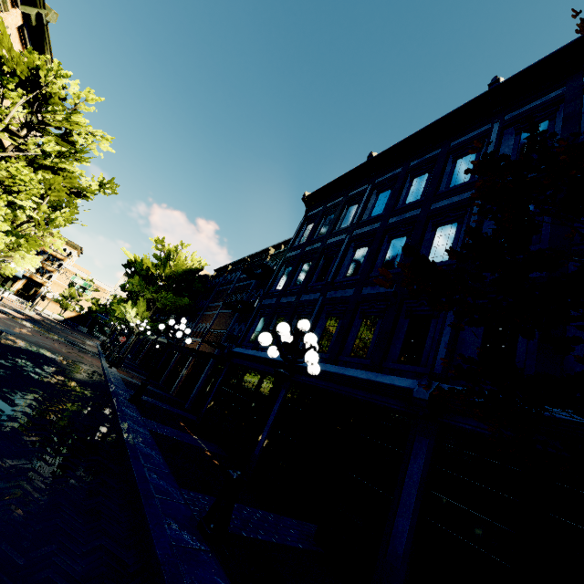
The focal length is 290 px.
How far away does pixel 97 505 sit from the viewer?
159 inches

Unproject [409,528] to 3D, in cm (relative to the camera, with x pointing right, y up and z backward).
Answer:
(198, -401, -494)

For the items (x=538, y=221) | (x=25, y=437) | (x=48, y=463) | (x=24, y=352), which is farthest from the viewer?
(x=24, y=352)

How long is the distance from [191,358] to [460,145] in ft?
65.3

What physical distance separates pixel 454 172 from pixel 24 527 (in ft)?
40.1

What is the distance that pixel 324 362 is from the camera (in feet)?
30.0

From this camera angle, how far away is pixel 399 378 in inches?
260

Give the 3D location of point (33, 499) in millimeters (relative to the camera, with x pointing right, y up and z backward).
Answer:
(-3165, -2540, -3572)

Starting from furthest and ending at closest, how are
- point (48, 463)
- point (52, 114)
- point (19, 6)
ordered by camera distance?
1. point (19, 6)
2. point (52, 114)
3. point (48, 463)

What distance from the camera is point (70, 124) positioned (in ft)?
45.1

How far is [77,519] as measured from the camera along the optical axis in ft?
11.8

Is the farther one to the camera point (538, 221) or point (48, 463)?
point (48, 463)

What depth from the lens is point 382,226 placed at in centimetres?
1058

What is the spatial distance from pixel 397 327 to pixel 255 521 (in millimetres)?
5414

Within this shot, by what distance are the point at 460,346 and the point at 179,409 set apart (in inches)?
555

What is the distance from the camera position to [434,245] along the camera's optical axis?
844 centimetres

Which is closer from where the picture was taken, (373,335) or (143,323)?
(373,335)

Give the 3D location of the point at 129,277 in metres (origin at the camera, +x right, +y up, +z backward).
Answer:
(-16.42, 1.43, -29.44)

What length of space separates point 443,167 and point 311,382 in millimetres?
8389

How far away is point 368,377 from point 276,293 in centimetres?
830

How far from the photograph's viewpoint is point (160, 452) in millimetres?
7043

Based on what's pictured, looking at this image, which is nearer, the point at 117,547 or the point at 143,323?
the point at 117,547

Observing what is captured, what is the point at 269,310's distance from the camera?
13.8 m
